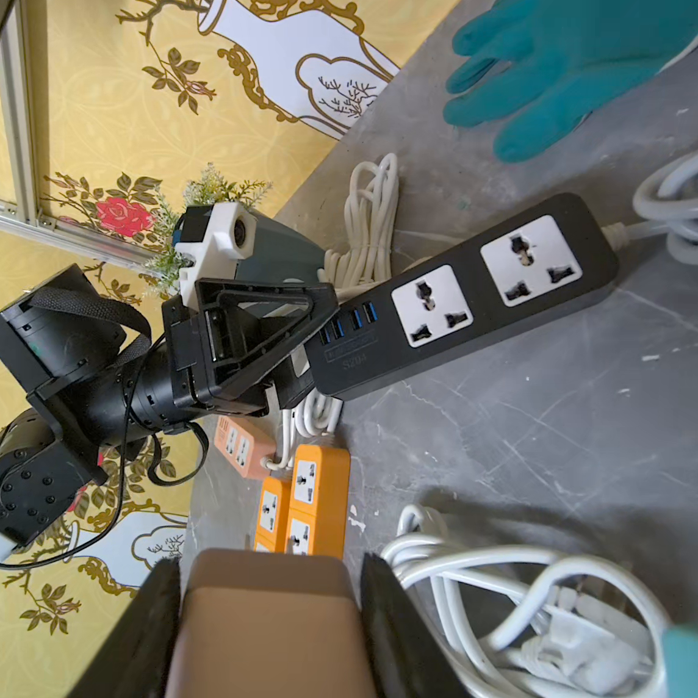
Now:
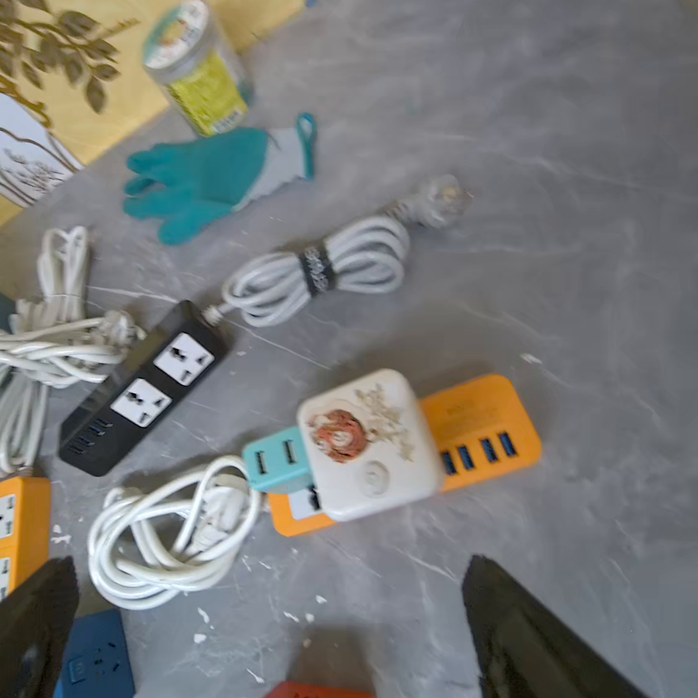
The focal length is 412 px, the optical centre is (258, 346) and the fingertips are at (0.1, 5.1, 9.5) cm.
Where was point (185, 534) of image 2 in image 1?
[508, 630]
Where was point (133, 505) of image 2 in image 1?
[439, 551]
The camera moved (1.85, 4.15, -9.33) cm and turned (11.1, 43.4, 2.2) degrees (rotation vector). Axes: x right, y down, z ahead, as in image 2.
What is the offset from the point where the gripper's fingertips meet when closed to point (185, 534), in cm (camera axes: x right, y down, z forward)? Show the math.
Same point in image 1: (508, 630)
Lens distortion: small
With the camera's turn undone = (508, 630) rotated by (-11.1, -43.4, -2.2) degrees = (191, 706)
Shift in y = 706 - 534 = 172 px
Pixels from centre = 706 - 346 = 360 px
Depth = (focal length · move down - pixels from centre · move ahead) / shift = (412 · 4.15 - 360 · (-9.33)) / 172 = (1709.8 - (-3358.8)) / 172 = 5068.6 / 172 = 29.5 cm
Right of the camera ≈ -5.3 cm
Down from the camera ≈ 12.6 cm
Offset = (right, down, depth) - fingertips = (-5.3, 12.6, 29.5) - (0.1, 5.1, 9.5) = (-5.4, 7.5, 20.0) cm
Is that point where the fingertips would close? no
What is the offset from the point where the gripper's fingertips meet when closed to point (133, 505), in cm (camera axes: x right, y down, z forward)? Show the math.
Same point in image 1: (439, 551)
Lens distortion: small
With the camera's turn undone = (439, 551) rotated by (-11.1, -43.4, -2.2) degrees = (122, 652)
Shift in y = 652 - 505 = 147 px
Pixels from centre = 652 - 346 = 306 px
Depth = (focal length · move down - pixels from centre · move ahead) / shift = (412 · 4.15 - 306 · (-9.33)) / 147 = (1709.8 - (-2854.98)) / 147 = 4564.78 / 147 = 31.1 cm
Right of the camera ≈ -9.5 cm
Down from the camera ≈ 11.2 cm
Offset = (right, down, depth) - fingertips = (-9.5, 11.2, 31.1) - (0.1, 5.1, 9.5) = (-9.6, 6.1, 21.6) cm
Is that point where the fingertips would close? no
